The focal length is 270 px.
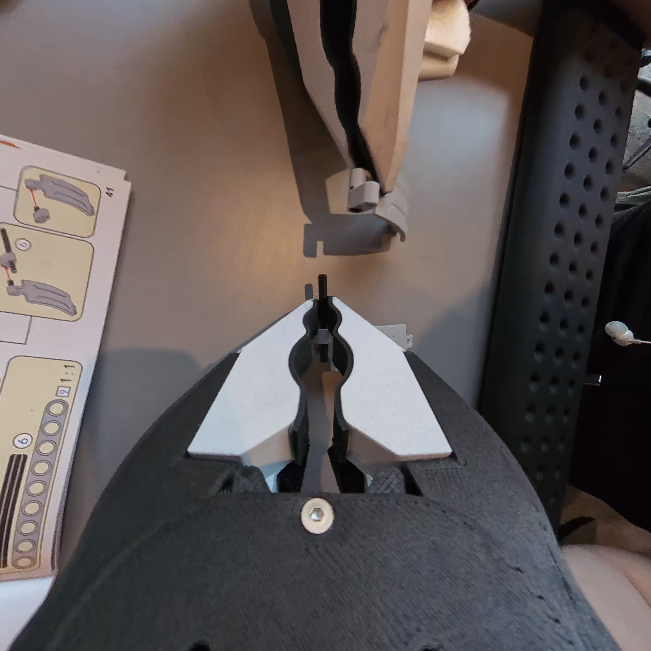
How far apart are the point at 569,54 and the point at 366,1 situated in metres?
0.201

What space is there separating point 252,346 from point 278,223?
0.082 m

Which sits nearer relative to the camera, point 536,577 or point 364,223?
point 536,577

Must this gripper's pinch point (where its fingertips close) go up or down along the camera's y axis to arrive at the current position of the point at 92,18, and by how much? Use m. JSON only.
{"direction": "up", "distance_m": 0.119}

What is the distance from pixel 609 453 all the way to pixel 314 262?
30.1cm

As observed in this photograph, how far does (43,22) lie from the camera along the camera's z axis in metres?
0.114

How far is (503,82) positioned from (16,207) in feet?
0.981

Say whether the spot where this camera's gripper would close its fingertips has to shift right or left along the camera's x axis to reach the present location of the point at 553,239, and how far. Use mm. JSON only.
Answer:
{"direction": "right", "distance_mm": 161}

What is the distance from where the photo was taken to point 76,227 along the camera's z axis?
12.1cm

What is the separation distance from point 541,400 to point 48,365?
0.289m

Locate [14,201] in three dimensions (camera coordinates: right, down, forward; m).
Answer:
(-0.129, -0.051, 0.113)

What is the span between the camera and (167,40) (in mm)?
129

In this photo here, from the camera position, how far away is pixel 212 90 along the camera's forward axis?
0.447ft

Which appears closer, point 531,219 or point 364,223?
point 364,223

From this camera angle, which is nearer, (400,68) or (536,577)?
(536,577)

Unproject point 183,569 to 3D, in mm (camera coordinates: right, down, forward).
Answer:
(-23, 39, 44)

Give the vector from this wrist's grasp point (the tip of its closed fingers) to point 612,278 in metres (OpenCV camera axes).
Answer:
(0.254, -0.027, 0.088)

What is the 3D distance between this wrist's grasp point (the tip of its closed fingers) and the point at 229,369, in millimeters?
76

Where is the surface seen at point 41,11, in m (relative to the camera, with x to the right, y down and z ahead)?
(-0.118, -0.130, 0.113)

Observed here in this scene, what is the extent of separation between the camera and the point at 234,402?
77mm

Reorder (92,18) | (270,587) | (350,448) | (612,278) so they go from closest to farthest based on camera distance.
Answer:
(270,587) < (350,448) < (92,18) < (612,278)

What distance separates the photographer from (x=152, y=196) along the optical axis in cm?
13.1

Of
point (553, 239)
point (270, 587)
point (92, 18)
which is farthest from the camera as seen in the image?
point (553, 239)

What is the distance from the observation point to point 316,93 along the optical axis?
123mm

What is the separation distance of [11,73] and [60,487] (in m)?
0.173

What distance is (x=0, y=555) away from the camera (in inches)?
4.40

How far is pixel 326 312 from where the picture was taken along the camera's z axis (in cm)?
13.9
